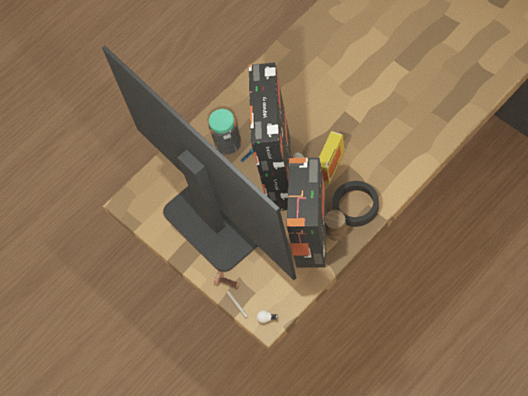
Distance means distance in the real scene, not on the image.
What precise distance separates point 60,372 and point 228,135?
3.220 feet

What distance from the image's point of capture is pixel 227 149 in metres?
2.469

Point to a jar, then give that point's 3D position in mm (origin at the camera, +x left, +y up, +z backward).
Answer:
(224, 131), at (85, 144, -2406)

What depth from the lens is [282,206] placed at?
7.856 feet

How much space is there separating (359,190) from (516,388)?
0.803m

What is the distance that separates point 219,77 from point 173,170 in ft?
3.154

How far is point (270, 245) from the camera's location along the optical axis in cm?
218.8

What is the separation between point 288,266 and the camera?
2.185m

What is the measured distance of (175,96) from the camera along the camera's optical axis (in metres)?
3.389

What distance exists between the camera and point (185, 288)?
121.66 inches

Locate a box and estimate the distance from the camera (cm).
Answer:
(270,132), 215.6 cm

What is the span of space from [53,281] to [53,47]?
0.819m

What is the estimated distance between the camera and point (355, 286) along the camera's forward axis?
3030 millimetres

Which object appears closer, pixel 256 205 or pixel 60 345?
pixel 256 205

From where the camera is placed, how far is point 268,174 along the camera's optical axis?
7.431 feet

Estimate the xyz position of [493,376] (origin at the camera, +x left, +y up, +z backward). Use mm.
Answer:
(-596, -463, -2868)

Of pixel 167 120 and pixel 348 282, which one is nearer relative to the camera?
pixel 167 120

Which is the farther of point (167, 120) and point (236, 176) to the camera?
point (167, 120)

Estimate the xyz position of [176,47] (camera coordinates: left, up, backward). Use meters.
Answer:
(0.273, 0.473, -3.474)
